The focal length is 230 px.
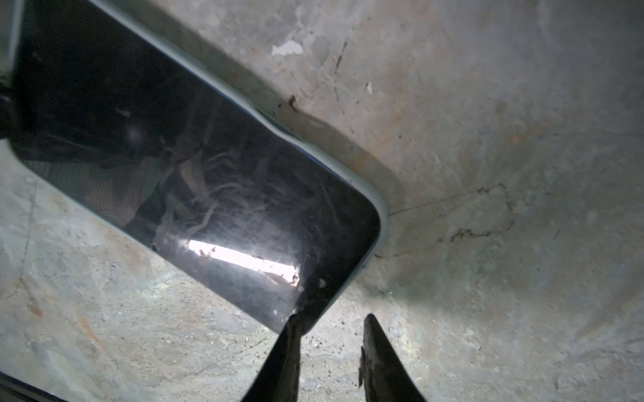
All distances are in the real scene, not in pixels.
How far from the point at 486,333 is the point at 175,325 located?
0.17 meters

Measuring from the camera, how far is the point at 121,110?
85 millimetres

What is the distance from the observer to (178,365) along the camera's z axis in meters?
0.15

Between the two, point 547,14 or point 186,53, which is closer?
point 547,14

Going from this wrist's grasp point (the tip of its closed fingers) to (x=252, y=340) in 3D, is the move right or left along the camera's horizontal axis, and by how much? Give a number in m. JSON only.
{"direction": "left", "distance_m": 0.044}

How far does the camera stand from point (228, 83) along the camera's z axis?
0.09 meters

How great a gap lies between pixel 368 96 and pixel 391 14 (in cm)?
2.3

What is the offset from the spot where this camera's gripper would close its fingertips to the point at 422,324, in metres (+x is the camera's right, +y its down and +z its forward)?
(0.044, 0.006, 0.013)

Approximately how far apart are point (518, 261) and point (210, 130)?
0.13 metres

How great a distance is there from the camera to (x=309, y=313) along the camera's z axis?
3.85 inches

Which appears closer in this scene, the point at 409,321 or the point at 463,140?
the point at 463,140

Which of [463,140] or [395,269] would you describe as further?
[395,269]

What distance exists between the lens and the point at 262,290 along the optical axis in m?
0.10

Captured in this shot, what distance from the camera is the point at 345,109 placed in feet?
0.27

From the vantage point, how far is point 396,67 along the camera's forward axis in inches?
3.01

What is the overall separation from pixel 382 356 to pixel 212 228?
0.08 metres

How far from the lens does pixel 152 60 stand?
0.08 meters

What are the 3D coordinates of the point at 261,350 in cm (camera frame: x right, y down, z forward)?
(-4.1, 8.3, 13.1)

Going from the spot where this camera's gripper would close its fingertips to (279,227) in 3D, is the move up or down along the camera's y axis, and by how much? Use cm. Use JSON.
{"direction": "up", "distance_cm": 4.0}

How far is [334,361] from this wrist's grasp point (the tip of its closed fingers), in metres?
0.04

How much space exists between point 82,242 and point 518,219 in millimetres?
216

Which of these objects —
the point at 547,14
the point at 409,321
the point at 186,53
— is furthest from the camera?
the point at 409,321

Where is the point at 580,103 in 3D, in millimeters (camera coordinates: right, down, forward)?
(79, -28, 71)

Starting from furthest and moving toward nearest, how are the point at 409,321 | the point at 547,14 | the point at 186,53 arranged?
the point at 409,321, the point at 186,53, the point at 547,14

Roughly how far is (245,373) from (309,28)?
0.572 ft

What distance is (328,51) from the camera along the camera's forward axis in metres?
0.08

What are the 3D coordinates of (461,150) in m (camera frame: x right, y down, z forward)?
(0.047, -0.016, 0.081)
